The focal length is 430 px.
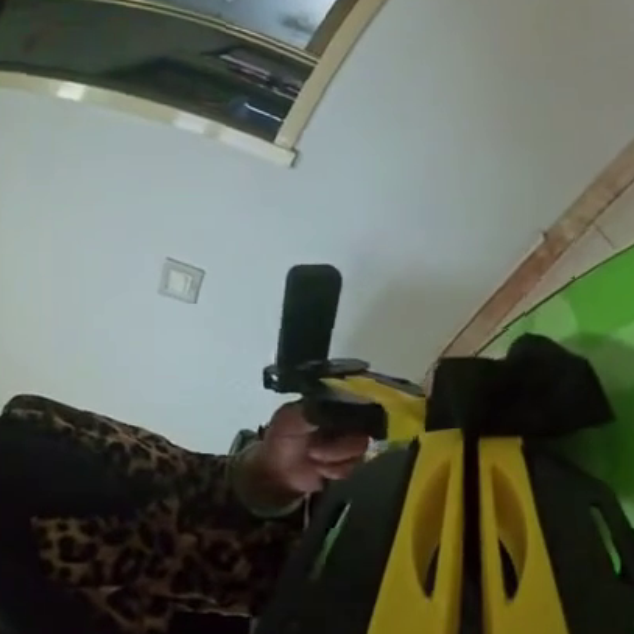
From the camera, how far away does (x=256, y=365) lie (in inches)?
80.64

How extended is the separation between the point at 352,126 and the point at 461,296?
784 mm

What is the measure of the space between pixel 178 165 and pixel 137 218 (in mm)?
258

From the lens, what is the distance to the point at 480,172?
151.4 centimetres

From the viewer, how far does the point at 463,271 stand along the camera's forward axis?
5.615 feet

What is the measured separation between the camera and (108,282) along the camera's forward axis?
186.4 cm

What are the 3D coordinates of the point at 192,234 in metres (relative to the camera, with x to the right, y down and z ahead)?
(-0.483, -0.332, 1.758)

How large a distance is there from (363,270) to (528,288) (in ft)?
2.184

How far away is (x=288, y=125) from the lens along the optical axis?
151.1cm

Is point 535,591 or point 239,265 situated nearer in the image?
point 535,591

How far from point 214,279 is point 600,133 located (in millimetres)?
1540

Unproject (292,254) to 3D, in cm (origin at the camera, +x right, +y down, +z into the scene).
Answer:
(-10.0, -24.0, 176.6)

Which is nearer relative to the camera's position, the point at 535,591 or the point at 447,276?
the point at 535,591

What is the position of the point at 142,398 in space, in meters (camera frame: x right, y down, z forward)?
(-0.886, 0.338, 2.183)

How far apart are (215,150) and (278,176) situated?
0.798 feet

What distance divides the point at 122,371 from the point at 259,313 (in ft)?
2.482

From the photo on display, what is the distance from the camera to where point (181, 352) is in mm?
2040

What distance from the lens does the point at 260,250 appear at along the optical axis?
1.769m

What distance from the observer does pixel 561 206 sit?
152.0 cm

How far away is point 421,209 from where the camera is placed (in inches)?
63.48
